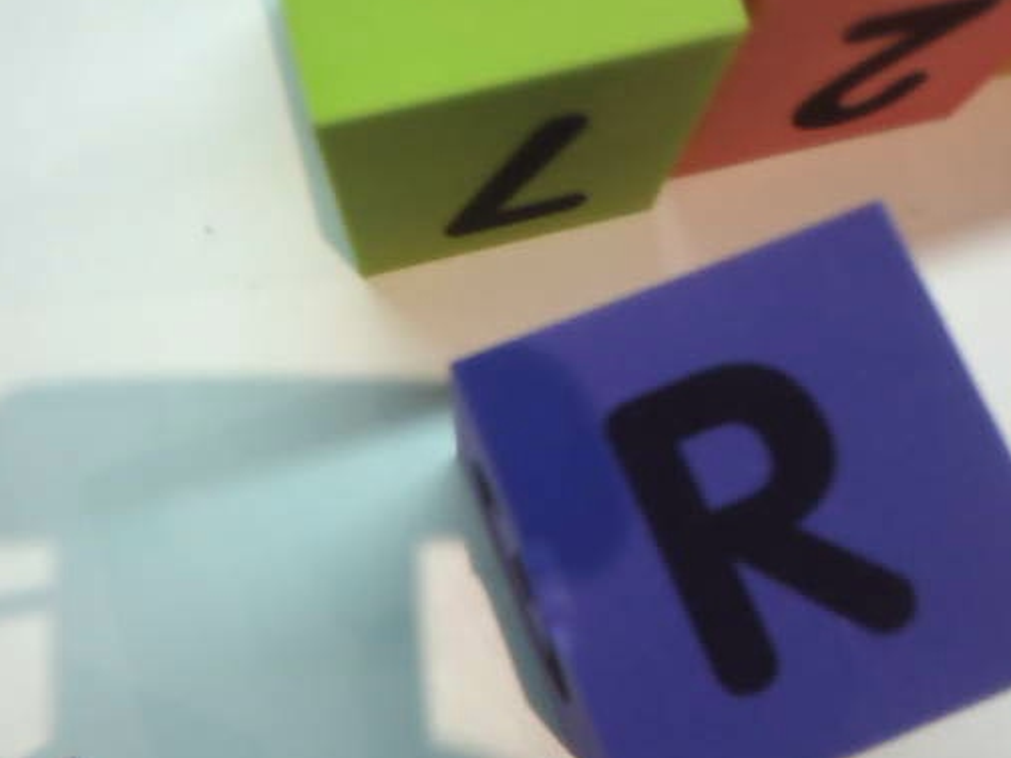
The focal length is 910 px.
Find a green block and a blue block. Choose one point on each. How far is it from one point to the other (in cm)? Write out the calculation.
Green block: pixel (511, 97), depth ~ 10.3 cm
Blue block: pixel (778, 549), depth ~ 9.1 cm
Difference across the image ~ 5.6 cm
Depth difference = 10.3 - 9.1 = 1.2 cm
Total distance = sqrt(difference across the image**2 + depth difference**2) = sqrt(5.6**2 + 1.2**2) = 5.7 cm
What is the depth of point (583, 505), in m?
0.09
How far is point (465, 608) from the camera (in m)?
0.14
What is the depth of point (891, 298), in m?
0.10
